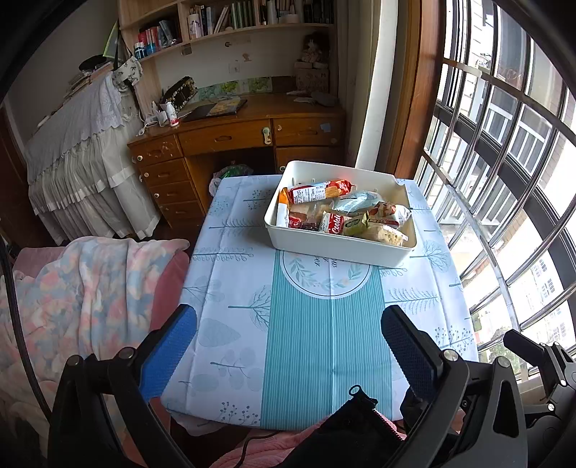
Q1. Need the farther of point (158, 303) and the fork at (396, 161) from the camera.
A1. No fork in this image.

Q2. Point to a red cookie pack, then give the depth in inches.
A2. (333, 223), 18.8 inches

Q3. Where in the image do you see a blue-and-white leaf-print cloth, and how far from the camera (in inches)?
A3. (317, 335), 15.0 inches

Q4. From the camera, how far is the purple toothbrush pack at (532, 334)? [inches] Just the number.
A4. Can't see any purple toothbrush pack.

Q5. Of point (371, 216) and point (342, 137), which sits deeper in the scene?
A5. point (342, 137)

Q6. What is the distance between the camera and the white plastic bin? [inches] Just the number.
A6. 17.1

